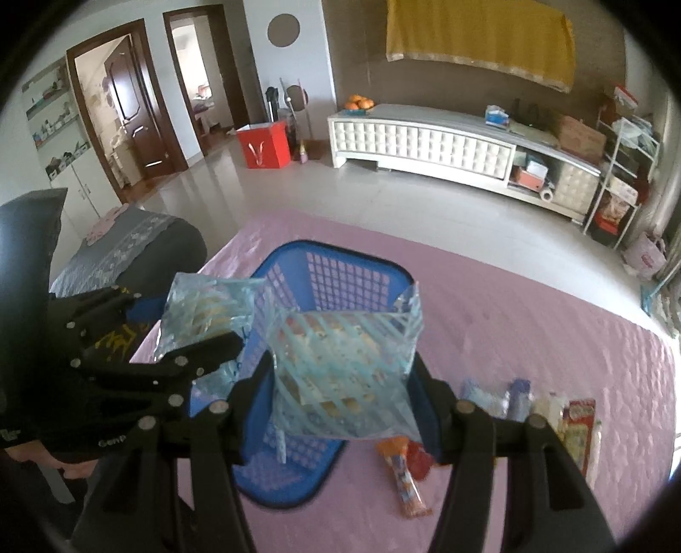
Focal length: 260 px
What is the distance between the camera and the spot at pixel [166, 379]?
approximately 88mm
Which would the camera see as farther away: the spot at pixel [192, 171] or the spot at pixel [179, 397]?
the spot at pixel [192, 171]
Guess how far the spot at pixel [316, 367] is from the lens.
approximately 110mm
Please tell me whether the spot at pixel [400, 199] or the spot at pixel [432, 411] is farther from the camera.
the spot at pixel [400, 199]
How far does the spot at pixel [557, 220] lie from the point of view of this shot?
approximately 1124mm
